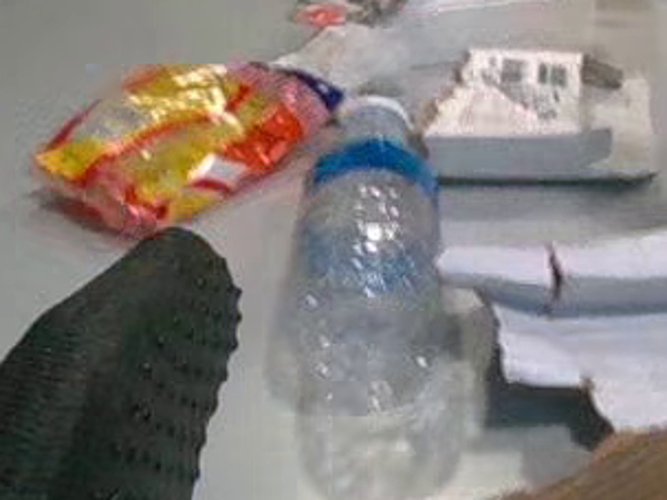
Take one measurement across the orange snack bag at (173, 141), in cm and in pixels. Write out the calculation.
True size ≈ 11.5 cm
Endpoints: (71, 210), (283, 68)
Size in pixels = √((283 - 71)² + (210 - 68)²) = 255 px
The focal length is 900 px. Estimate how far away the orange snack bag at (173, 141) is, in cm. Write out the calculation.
Distance = focal length · true size / size in pixels = 900 · 11.5 / 255 = 40.6 cm
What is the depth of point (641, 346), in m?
0.251
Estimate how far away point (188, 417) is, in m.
0.084
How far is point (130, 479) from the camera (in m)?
0.070
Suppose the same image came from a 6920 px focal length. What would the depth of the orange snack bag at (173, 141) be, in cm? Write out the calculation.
Distance = focal length · true size / size in pixels = 6920 · 11.5 / 255 = 312.1 cm
